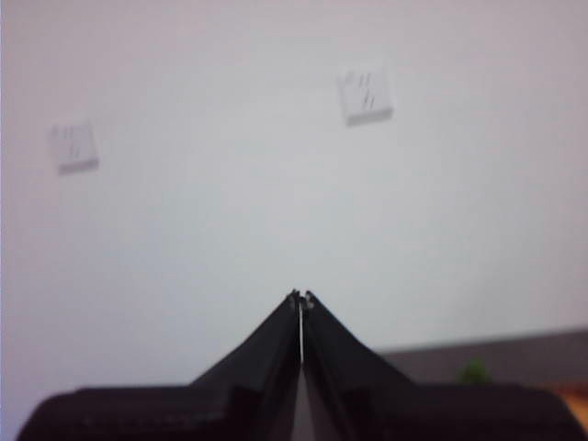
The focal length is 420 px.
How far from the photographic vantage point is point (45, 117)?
0.784 meters

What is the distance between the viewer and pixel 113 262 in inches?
31.98

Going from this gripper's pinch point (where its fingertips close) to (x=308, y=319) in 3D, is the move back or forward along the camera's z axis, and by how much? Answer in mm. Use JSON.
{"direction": "back", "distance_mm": 22}

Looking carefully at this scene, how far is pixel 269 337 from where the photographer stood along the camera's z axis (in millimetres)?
99

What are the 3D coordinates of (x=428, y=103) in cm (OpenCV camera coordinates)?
(22.9, -21.2, 75.2)

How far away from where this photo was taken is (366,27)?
0.741m

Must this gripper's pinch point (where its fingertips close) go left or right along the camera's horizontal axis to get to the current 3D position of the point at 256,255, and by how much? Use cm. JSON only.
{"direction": "left", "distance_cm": 8.5}

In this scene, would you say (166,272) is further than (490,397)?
Yes

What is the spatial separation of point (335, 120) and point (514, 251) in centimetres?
41.2

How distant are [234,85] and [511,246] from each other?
0.592 meters

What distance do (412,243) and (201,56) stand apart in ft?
1.703

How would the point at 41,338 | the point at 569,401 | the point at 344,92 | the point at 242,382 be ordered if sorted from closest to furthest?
the point at 242,382 < the point at 569,401 < the point at 344,92 < the point at 41,338

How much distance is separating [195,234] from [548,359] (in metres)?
0.656

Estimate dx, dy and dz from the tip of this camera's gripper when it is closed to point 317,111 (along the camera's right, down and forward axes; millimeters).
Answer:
(30, -227, 630)

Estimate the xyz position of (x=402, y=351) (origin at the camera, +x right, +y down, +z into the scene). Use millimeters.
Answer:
(196, 251, 804)

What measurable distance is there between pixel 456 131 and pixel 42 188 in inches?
30.71

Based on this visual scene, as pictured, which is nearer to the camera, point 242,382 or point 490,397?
point 490,397

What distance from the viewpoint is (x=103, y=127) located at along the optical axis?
2.567 feet

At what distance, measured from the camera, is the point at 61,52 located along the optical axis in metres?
0.768

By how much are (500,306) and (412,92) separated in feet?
1.431

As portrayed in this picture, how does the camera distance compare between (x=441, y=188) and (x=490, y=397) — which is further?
(x=441, y=188)

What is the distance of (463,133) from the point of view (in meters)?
0.756

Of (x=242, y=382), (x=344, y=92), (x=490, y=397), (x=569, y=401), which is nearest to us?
(x=490, y=397)

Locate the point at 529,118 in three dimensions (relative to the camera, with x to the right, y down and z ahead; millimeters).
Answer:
(408, -183, 749)

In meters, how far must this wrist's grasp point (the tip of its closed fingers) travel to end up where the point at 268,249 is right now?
0.668

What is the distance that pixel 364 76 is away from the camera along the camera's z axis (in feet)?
2.463

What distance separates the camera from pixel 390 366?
85 millimetres
